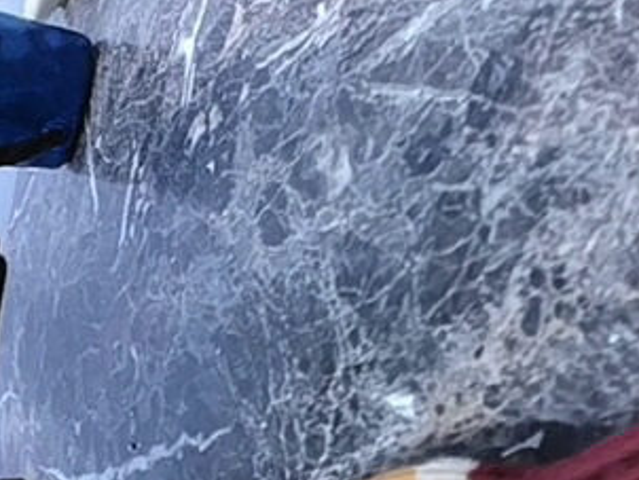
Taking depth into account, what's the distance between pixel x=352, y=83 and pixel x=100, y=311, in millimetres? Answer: It's about 193 millimetres.
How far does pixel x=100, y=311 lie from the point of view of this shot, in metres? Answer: 0.305 metres or so.
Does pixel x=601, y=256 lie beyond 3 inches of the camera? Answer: Yes.
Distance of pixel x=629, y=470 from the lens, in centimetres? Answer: It's roughly 7.3 centimetres from the lens.
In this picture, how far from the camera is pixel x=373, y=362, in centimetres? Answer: The camera is 13.1 centimetres from pixel x=373, y=362.
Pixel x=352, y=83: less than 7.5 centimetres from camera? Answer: No.
